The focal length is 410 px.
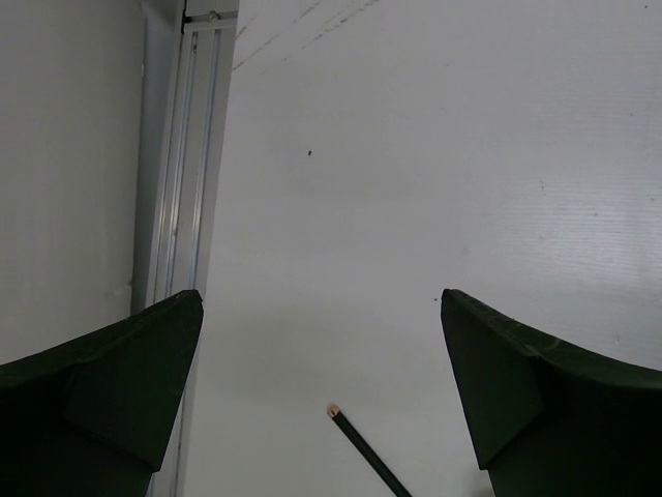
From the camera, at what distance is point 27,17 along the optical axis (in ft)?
1.162

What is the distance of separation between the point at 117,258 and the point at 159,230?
0.064 m

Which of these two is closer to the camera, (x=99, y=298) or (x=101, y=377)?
(x=101, y=377)

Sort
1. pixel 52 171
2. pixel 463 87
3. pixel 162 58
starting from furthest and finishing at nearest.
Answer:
pixel 162 58, pixel 52 171, pixel 463 87

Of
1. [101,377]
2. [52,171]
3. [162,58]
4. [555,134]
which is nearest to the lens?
[101,377]

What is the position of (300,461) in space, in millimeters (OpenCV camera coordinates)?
(-31, 192, 375)

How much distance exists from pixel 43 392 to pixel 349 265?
0.311 m

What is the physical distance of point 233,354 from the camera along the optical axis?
400 mm

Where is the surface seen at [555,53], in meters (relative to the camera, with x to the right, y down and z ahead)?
(0.185, -0.167, 0.334)

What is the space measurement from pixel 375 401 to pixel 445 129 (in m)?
0.247

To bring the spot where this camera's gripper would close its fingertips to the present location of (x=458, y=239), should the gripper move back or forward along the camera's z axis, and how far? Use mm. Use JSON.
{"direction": "forward", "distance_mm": 198}

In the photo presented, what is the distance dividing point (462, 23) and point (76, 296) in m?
0.462

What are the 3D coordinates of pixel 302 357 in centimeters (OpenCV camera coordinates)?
(-2.9, 9.7, 38.0)

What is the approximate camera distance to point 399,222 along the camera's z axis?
0.362 m

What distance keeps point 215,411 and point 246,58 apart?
36.0 centimetres

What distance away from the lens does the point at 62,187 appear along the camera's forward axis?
0.397 metres

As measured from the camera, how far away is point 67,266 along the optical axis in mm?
407

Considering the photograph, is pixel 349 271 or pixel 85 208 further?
pixel 85 208

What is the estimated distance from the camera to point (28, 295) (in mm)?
368

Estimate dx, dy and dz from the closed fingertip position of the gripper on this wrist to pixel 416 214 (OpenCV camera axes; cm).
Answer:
(7.9, -5.1, 20.9)

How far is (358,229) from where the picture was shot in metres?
0.372

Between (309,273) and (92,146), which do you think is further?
(92,146)

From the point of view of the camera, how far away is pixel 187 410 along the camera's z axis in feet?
1.366

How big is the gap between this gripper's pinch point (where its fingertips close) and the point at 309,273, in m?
0.234

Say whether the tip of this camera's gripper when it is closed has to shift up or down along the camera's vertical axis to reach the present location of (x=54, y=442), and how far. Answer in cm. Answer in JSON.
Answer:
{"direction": "down", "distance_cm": 1.7}

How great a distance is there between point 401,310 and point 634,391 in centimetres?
30.7

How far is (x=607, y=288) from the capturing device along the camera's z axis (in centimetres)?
31.4
